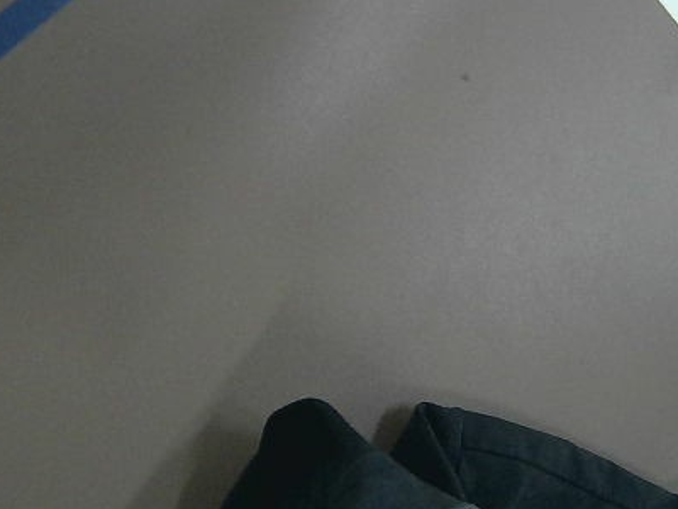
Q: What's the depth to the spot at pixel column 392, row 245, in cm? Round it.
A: Roughly 29 centimetres from the viewpoint.
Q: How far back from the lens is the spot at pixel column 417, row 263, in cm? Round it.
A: It's 30 centimetres away.
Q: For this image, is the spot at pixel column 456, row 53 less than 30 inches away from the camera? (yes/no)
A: yes
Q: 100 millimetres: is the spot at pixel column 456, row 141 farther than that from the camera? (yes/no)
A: yes
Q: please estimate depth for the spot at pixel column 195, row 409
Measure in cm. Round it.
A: Roughly 26 centimetres from the viewpoint.
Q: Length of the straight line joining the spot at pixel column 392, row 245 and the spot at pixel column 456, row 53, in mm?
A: Best guess: 87 millimetres.
